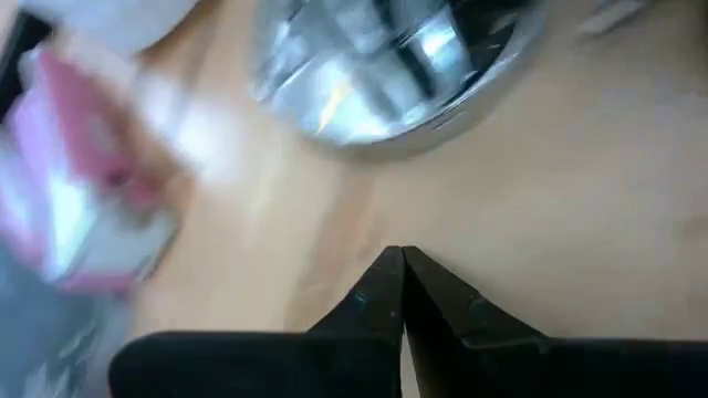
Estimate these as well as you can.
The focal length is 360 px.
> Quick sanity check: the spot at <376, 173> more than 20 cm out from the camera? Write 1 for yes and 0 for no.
0
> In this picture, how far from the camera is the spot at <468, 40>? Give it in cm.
10.3 cm
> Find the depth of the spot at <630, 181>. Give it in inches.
3.5 in
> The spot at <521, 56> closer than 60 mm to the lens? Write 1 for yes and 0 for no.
0
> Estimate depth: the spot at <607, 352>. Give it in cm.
3.4 cm
